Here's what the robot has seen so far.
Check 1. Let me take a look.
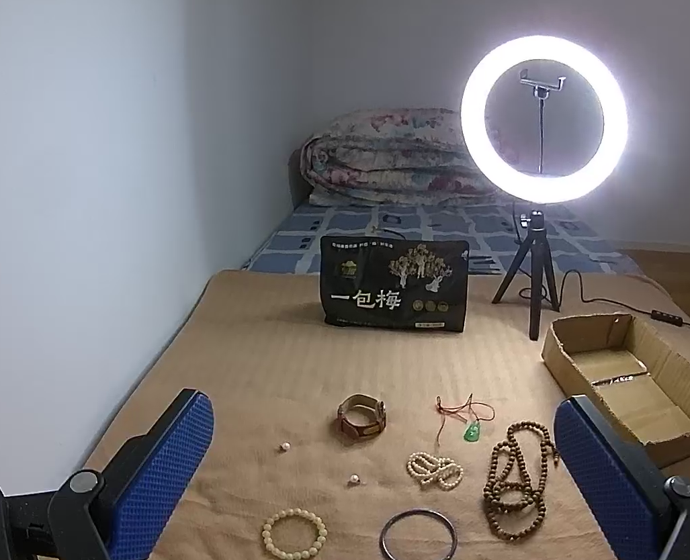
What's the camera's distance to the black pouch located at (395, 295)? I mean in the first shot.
about 25.5 in
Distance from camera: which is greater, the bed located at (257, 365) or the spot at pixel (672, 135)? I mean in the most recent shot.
the spot at pixel (672, 135)
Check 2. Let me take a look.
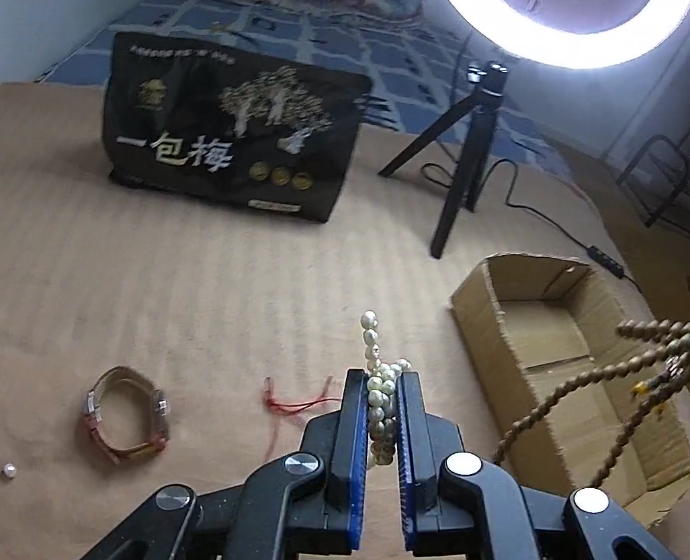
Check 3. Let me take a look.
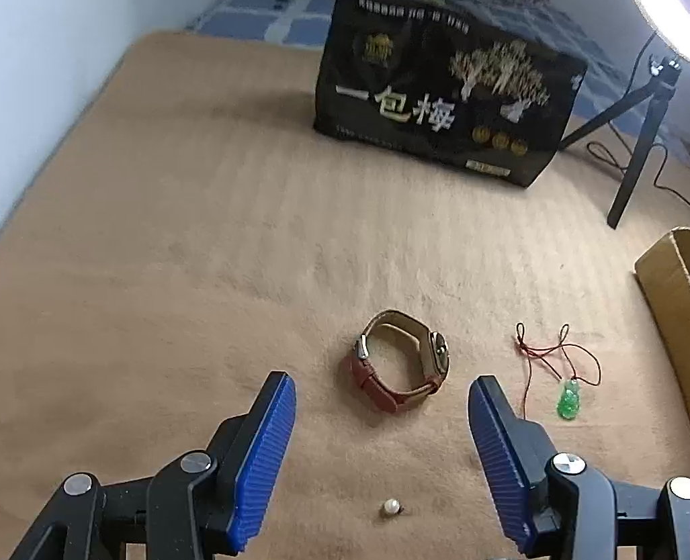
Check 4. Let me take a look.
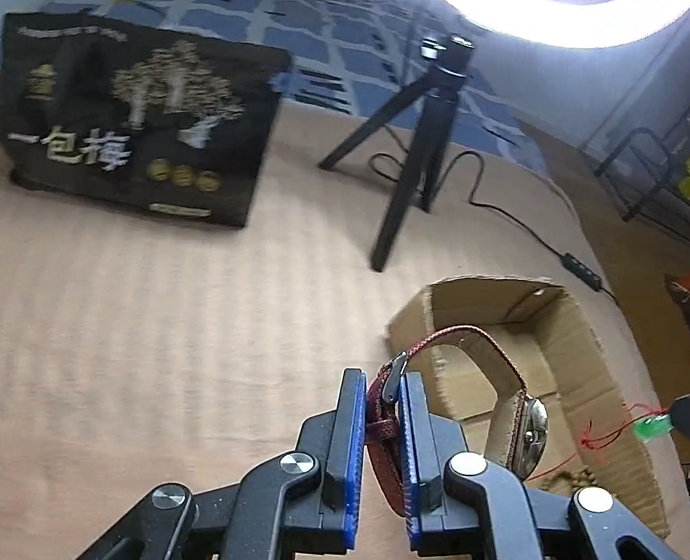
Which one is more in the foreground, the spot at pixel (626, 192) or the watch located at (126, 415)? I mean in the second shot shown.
the watch located at (126, 415)
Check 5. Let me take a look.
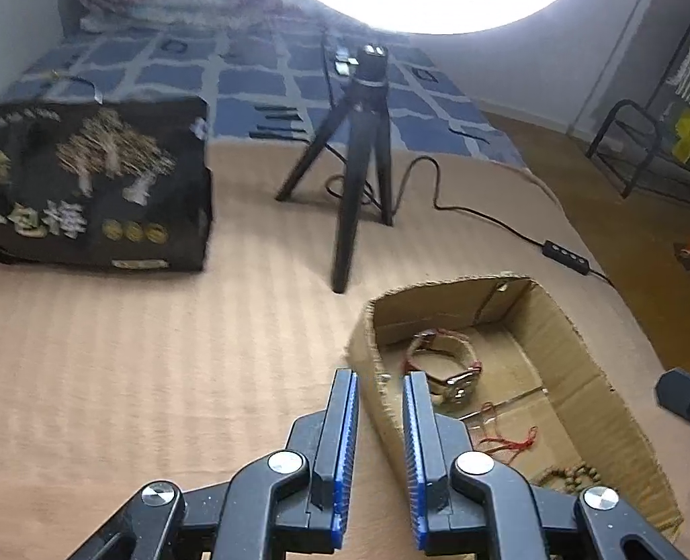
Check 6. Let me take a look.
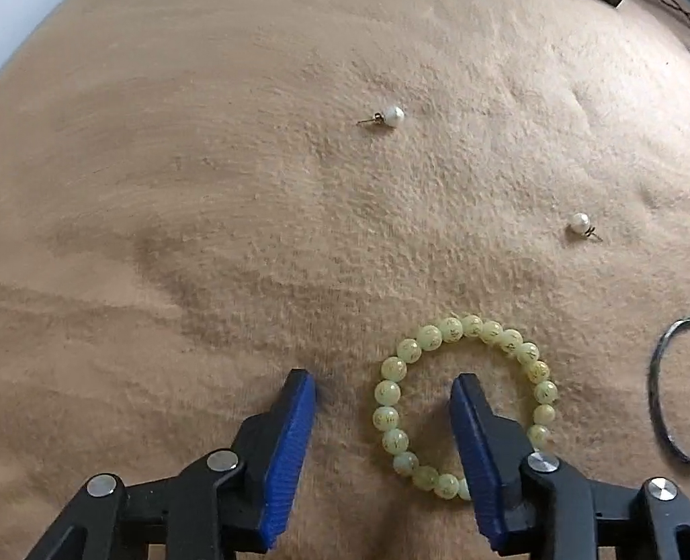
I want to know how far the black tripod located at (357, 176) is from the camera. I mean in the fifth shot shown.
about 12.9 in
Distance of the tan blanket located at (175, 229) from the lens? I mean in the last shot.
about 5.4 in
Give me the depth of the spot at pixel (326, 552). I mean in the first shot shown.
about 12.5 in
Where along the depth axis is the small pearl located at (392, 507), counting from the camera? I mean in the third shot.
about 8.0 in
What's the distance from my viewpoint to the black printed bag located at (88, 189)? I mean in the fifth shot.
about 10.6 in
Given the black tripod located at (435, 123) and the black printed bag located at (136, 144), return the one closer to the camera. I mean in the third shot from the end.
the black printed bag
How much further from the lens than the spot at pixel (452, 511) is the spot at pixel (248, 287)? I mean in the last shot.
about 0.9 in
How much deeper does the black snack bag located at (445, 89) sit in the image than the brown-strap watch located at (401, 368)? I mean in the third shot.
about 3.0 in
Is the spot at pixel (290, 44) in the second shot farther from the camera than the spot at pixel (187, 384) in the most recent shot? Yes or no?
yes
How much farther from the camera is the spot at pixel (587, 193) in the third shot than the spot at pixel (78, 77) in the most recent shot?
9.9 in
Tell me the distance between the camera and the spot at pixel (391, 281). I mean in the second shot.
about 14.8 in
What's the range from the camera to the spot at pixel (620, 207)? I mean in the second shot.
about 61.4 in
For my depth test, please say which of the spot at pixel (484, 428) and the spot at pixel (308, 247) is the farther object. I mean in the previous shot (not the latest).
the spot at pixel (308, 247)
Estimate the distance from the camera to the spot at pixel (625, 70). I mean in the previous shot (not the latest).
about 62.1 in
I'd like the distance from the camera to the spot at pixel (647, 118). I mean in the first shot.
about 59.8 in
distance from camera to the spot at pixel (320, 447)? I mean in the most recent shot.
about 4.5 in
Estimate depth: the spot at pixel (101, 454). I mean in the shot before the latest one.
about 8.6 in
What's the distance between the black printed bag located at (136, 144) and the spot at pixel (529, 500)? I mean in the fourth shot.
about 12.0 in
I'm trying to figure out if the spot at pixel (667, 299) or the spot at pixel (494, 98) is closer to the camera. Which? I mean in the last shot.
the spot at pixel (667, 299)
